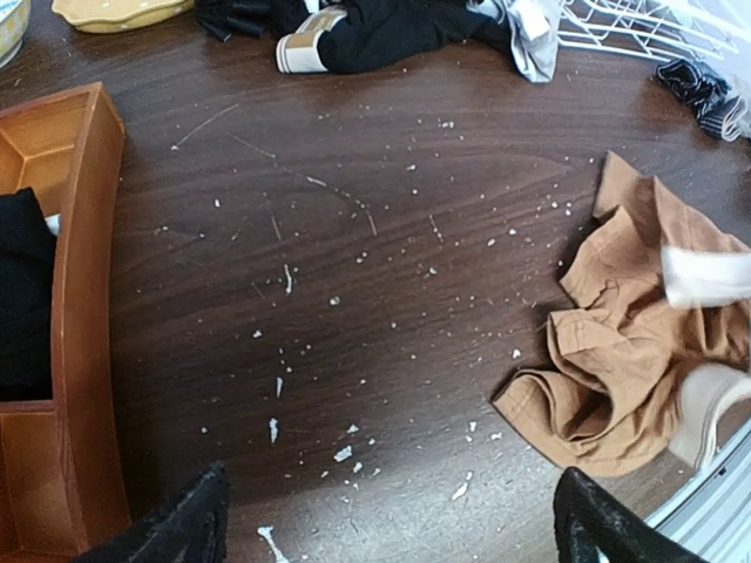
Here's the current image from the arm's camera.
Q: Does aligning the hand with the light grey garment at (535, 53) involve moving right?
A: Yes.
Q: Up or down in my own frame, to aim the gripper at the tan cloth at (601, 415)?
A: In the gripper's frame, pointing straight at the tan cloth at (601, 415) requires the gripper to move down.
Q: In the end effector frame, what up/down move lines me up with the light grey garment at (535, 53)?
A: According to the wrist camera, the light grey garment at (535, 53) sits relative to the claw's center line at 6.0 in up.
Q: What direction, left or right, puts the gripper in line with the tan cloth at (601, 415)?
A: For alignment with the tan cloth at (601, 415), the direction of travel is right.
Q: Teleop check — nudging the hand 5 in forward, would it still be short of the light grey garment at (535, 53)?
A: Yes.
